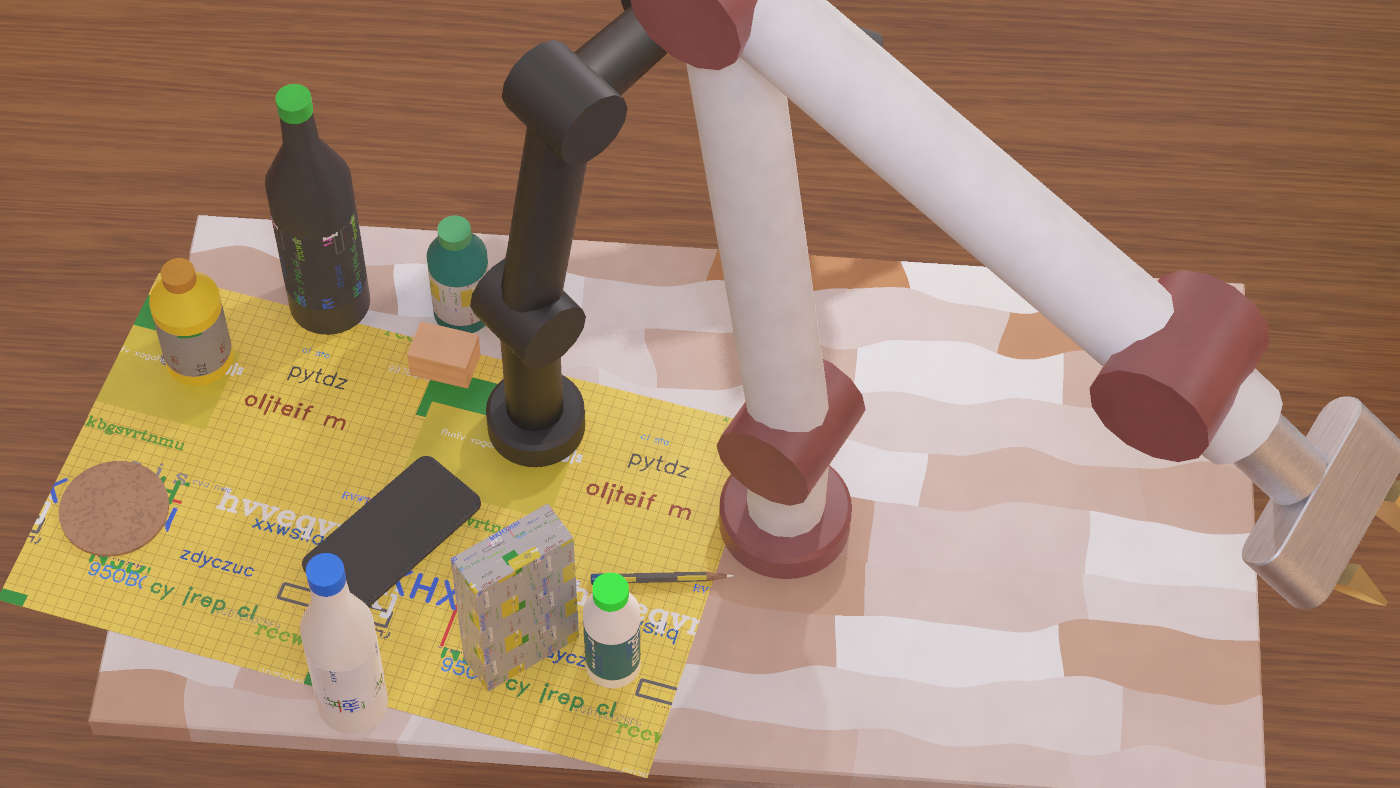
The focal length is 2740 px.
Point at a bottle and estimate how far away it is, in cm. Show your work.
Position in the image: (190, 324)
Endpoints: (156, 329), (223, 313)
Apparent size = √((223 − 156)² + (329 − 313)²) = 69 px
Actual size ≈ 6.1 cm
Depth = focal length × actual size ÷ apparent size = 2740 × 6.1 ÷ 69 = 242.2 cm
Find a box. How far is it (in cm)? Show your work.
Position in the image: (516, 597)
Endpoints: (460, 630), (574, 565)
Apparent size = √((574 − 460)² + (630 − 565)²) = 131 px
Actual size ≈ 11.2 cm
Depth = focal length × actual size ÷ apparent size = 2740 × 11.2 ÷ 131 = 234.3 cm
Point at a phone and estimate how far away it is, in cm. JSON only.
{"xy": [399, 527], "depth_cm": 242.9}
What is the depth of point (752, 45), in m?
1.87
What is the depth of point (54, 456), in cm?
317.9
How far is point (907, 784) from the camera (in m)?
2.32
